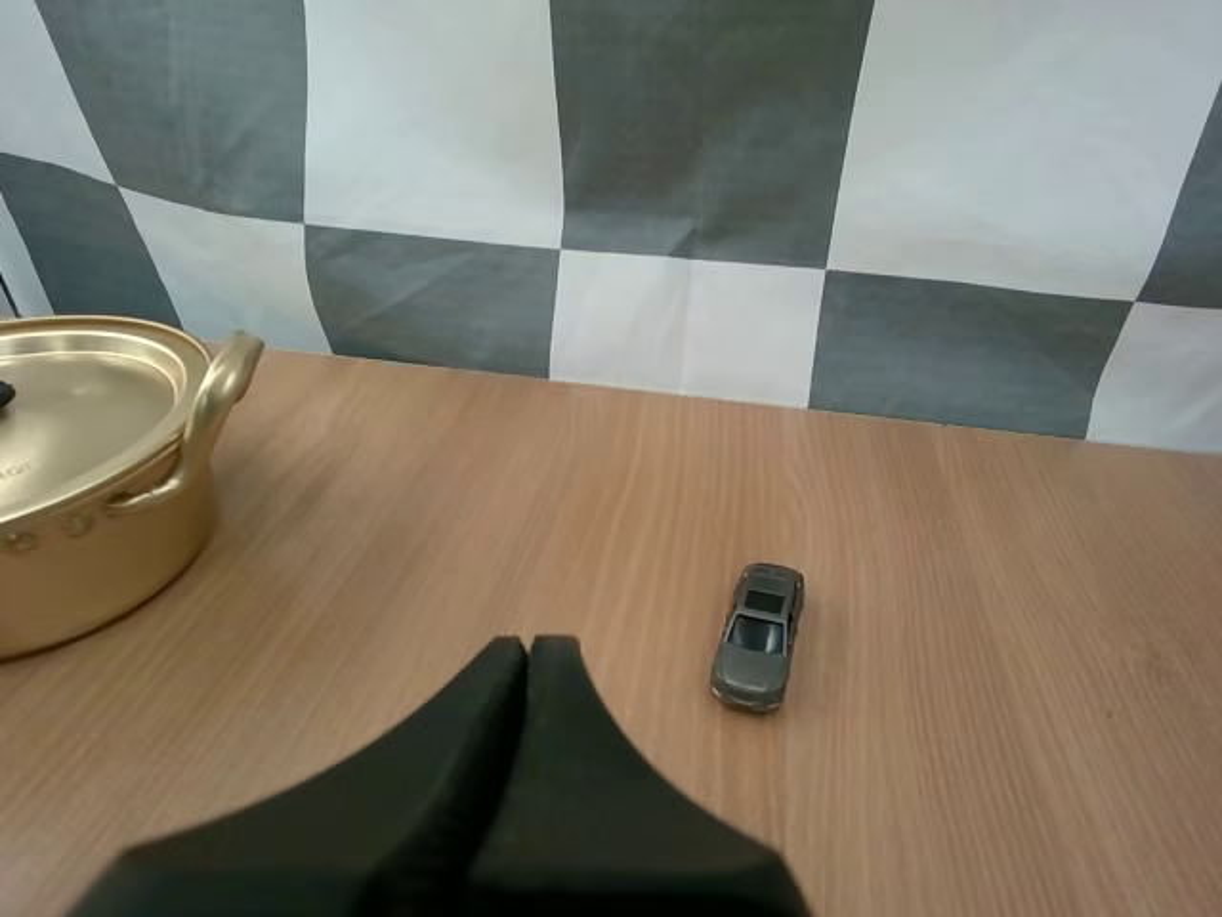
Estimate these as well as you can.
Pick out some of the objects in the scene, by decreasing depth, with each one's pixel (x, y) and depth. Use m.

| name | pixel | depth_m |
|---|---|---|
| checkered cloth | [1003, 216] | 0.378 |
| gold metal pot | [109, 430] | 0.275 |
| gray toy car | [751, 665] | 0.258 |

